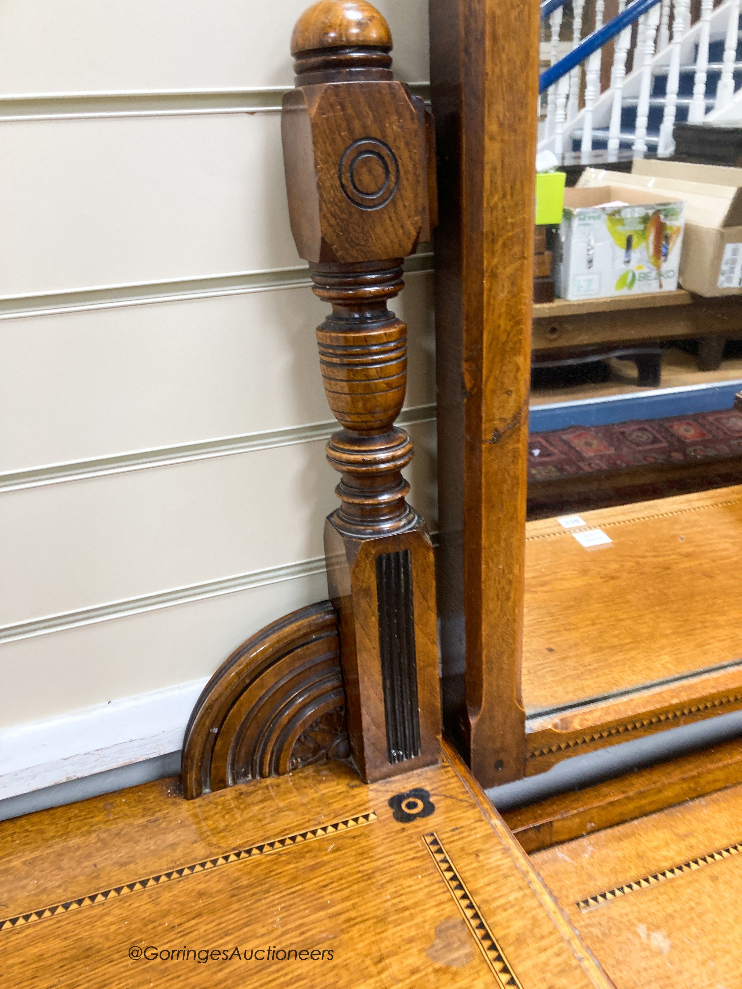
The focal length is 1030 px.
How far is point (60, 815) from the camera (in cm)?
58.9
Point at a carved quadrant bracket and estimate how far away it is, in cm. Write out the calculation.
Location: (269, 706)
Edges: (188, 797), (336, 615)
Span in the image = sqrt((336 - 188)^2 + (797 - 615)^2) = 235 px
Physical span: about 13.5 cm
Depth = focal length * physical span / span in the image = 1030 * 13.5 / 235 = 59.2 cm
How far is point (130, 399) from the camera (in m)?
0.534
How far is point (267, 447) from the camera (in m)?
0.565
